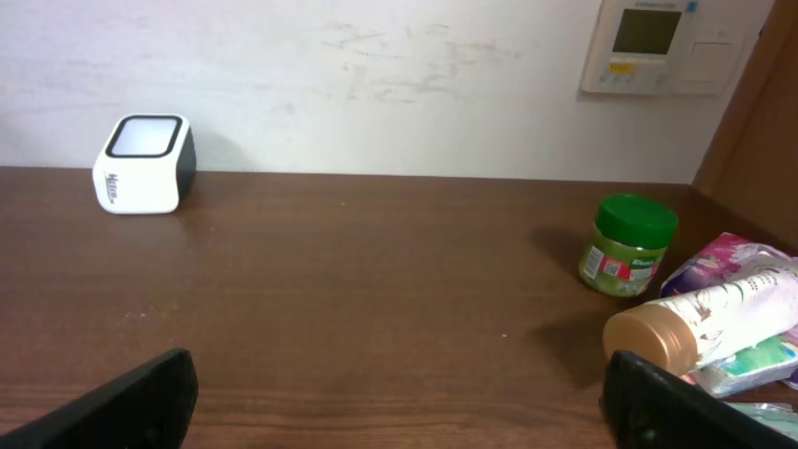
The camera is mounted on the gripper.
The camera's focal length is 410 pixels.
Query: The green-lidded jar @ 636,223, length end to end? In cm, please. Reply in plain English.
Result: The longest side of the green-lidded jar @ 636,223 is approximately 10 cm.
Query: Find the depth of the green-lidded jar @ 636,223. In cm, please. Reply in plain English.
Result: Relative to the camera, the green-lidded jar @ 636,223 sits at a depth of 35 cm.
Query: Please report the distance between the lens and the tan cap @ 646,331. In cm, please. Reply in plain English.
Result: The camera sees the tan cap @ 646,331 at a depth of 24 cm.
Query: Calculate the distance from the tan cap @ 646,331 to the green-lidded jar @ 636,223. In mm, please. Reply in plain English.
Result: The vector from the tan cap @ 646,331 to the green-lidded jar @ 636,223 has a length of 138 mm.
